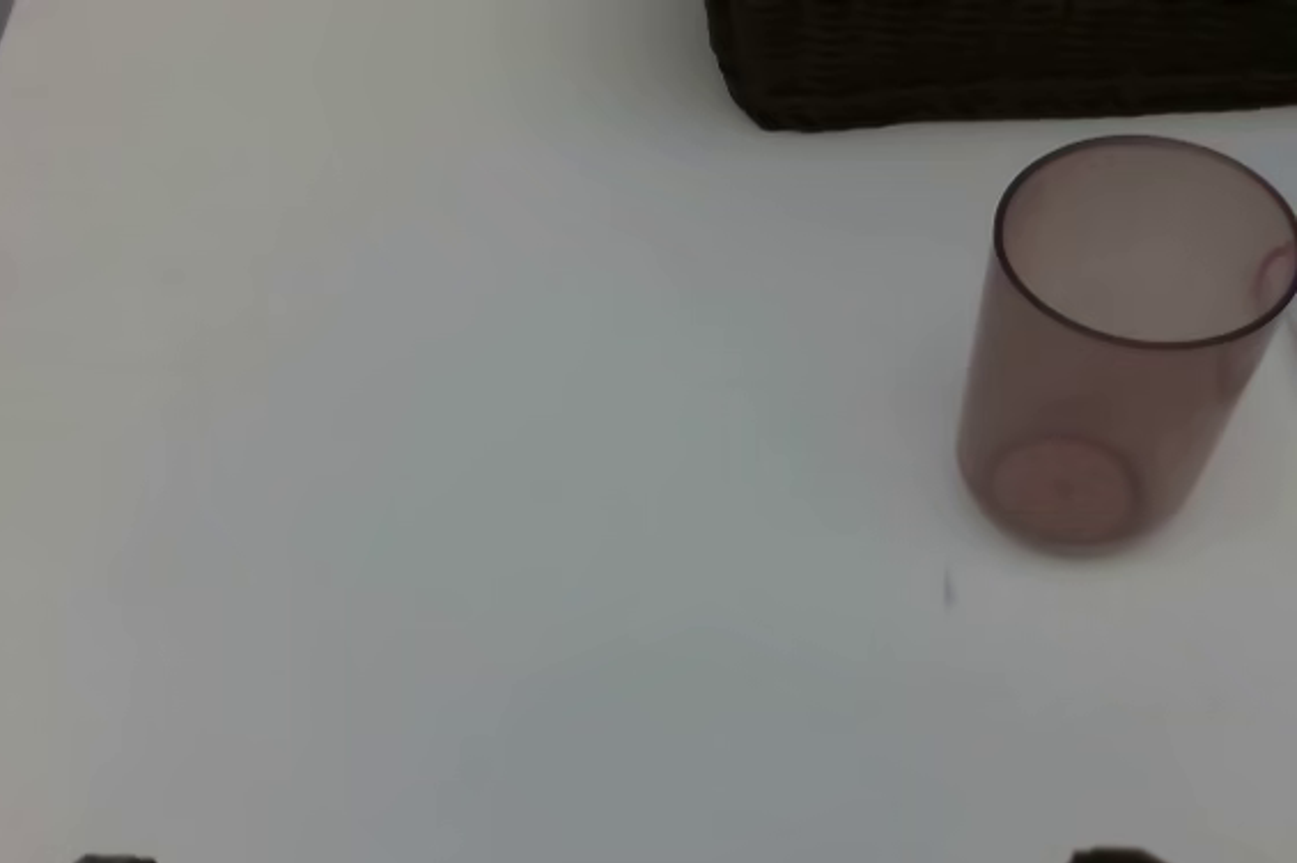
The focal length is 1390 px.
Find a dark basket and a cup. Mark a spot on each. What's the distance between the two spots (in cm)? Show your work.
Dark basket: pixel (976, 70), depth ≈ 47.0 cm
Cup: pixel (1116, 343), depth ≈ 31.5 cm
Difference in the image plane ≈ 11.4 cm
Depth difference = 47.0 − 31.5 = 15.5 cm
Straight-line distance = √(difference in the image plane² + depth difference²) = √(11.4² + 15.5²) = 19.2 cm
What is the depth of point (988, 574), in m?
0.391
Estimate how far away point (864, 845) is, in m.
0.352
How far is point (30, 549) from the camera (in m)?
0.420
